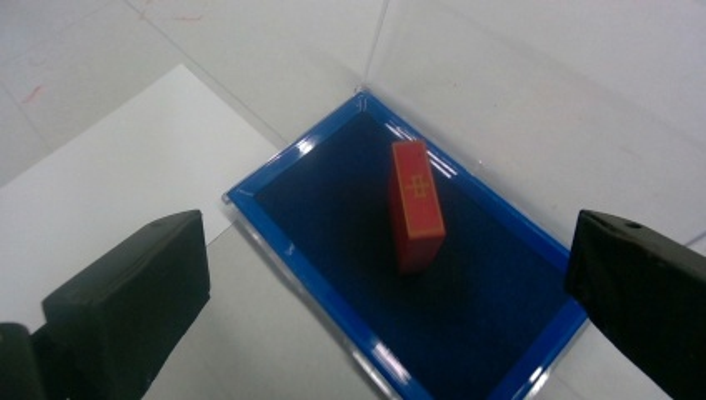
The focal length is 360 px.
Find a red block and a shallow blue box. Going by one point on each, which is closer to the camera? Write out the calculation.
Red block: pixel (415, 212), depth: about 10.3 cm
Shallow blue box: pixel (460, 330), depth: about 12.8 cm
Depths: 10.3 < 12.8
Closer: red block
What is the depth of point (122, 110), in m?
0.203
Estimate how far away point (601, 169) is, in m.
0.169
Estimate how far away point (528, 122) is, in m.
0.183
